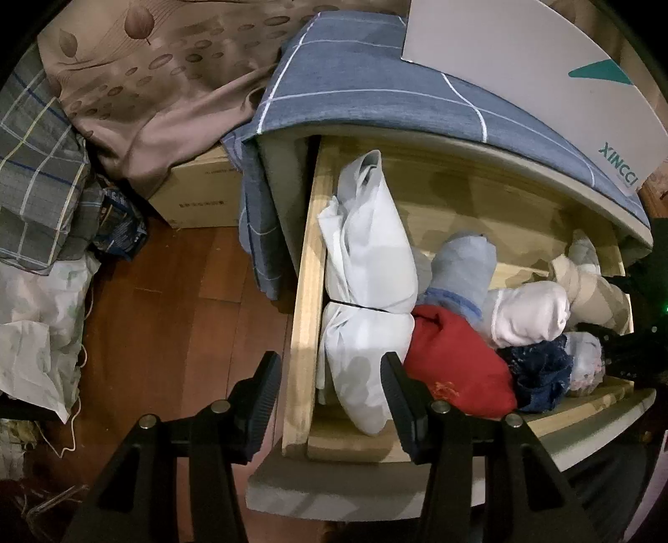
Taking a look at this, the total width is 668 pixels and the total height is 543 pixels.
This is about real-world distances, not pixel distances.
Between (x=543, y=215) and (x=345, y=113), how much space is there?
13.24 inches

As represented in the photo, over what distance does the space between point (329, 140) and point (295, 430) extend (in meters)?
0.22

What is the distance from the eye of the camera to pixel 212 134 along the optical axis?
37.9 cm

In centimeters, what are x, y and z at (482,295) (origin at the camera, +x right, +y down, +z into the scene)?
(12.7, 0.7, 18.6)

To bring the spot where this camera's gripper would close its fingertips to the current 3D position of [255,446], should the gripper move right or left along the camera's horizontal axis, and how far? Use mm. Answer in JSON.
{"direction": "left", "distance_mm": 24}

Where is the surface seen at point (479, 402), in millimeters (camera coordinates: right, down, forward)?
(115, 89, 159)

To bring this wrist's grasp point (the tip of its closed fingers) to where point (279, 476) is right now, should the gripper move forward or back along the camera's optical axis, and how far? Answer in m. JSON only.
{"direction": "back", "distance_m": 0.033}

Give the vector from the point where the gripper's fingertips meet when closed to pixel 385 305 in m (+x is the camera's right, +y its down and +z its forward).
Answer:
(0.034, -0.024, 0.023)

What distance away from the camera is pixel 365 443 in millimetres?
123

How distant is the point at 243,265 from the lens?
0.58m

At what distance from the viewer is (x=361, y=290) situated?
0.15m

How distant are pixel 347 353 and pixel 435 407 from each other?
0.08 m

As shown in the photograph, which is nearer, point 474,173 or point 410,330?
point 410,330

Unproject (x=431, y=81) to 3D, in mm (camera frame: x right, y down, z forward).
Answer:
(73, -148, 129)

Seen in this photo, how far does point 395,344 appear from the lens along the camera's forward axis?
6.07 inches

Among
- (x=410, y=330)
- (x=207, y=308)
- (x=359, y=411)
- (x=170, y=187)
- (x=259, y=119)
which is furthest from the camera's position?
(x=207, y=308)

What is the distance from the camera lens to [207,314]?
0.54 meters

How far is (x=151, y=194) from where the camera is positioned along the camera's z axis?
0.45 metres

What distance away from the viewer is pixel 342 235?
14.7cm

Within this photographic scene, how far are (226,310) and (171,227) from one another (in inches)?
11.96

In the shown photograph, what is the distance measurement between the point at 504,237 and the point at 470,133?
19.3 cm

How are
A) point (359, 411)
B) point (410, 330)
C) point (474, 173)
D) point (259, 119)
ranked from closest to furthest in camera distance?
1. point (259, 119)
2. point (359, 411)
3. point (410, 330)
4. point (474, 173)

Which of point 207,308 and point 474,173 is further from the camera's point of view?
point 207,308

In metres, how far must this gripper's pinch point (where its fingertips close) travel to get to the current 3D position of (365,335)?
0.03

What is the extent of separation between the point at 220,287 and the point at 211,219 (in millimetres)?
173

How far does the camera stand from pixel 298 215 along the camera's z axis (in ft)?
0.71

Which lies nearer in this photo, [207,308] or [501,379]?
[501,379]
